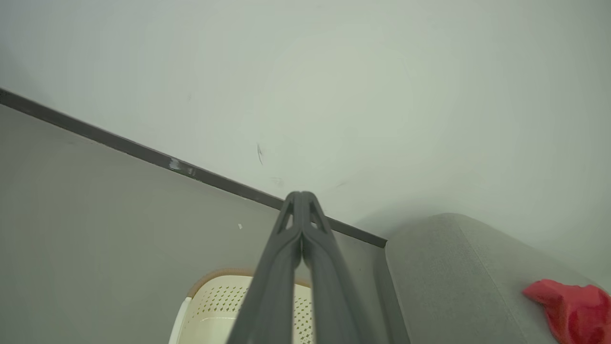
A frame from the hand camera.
Taking depth into account, pixel column 151, row 292 and pixel column 386, row 263 are 0.580 m apart.
The camera is separated from pixel column 151, row 292 by 0.419 m.
Judging by eye, pixel column 404, row 57 is 0.448 m from the camera.
Along the camera's viewing axis, pixel column 396, row 172 is 0.643 m out.
Looking at pixel column 225, row 40 and pixel column 361, row 240, what sits nearer the lens is pixel column 225, row 40.
